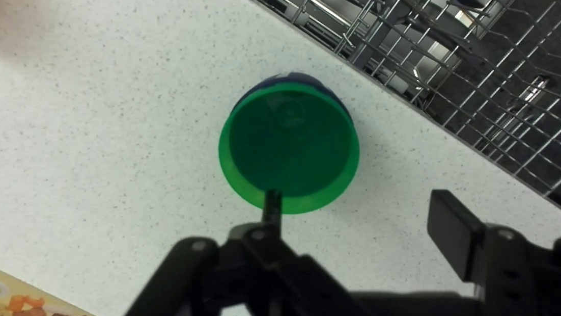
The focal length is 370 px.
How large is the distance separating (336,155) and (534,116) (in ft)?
1.39

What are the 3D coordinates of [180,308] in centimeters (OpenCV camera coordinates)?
(-2.4, 3.6, 8.9)

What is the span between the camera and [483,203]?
0.32 metres

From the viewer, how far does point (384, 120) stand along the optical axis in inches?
11.50

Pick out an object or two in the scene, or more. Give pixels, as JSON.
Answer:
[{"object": "green cup", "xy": [289, 141]}, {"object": "blue cup", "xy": [294, 78]}]

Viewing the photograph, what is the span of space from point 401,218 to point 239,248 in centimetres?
24.1

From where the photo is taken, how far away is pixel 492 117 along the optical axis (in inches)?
23.55

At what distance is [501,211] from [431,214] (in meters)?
0.20

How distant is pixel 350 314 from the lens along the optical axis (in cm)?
7.8

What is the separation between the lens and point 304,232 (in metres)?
0.34

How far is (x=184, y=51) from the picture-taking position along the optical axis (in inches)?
11.05

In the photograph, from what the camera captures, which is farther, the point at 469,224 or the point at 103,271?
the point at 103,271

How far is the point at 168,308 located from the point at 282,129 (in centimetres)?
19.0

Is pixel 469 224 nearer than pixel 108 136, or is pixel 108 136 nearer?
pixel 469 224

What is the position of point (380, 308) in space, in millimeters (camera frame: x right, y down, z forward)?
(24, 36, 90)

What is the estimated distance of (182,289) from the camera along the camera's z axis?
0.312ft

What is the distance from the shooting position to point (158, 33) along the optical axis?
10.90 inches

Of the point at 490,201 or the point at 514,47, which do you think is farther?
the point at 514,47
